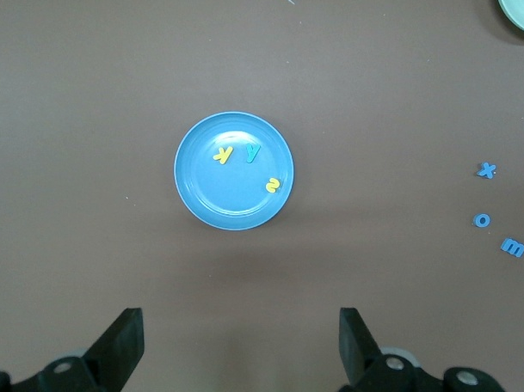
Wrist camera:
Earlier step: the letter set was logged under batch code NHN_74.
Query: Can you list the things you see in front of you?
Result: Plates, toy letters, gripper fingers
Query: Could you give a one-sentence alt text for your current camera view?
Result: A robot gripper's view of a blue plate holding small toy letters, with more blue letters lying on a brown surface to the right.
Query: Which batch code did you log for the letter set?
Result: NHN_74
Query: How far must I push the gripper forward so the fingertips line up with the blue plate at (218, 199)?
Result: 412 mm
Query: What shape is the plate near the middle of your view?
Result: Round
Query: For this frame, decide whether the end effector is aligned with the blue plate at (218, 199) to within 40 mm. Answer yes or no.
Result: no
